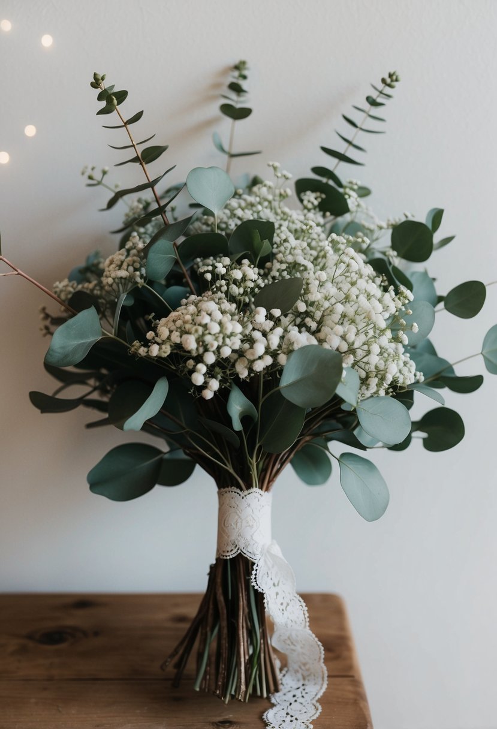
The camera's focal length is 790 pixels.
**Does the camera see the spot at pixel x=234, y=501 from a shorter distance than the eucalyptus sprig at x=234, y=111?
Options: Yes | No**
Yes

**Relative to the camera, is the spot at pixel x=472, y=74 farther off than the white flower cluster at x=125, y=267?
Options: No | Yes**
Yes

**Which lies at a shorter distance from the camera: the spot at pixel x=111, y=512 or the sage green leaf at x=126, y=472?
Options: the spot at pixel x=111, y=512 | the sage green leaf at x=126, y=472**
the sage green leaf at x=126, y=472

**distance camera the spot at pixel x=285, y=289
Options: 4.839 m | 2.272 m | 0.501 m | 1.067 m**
0.501 m

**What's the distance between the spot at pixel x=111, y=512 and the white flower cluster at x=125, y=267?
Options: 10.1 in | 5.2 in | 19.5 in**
10.1 in

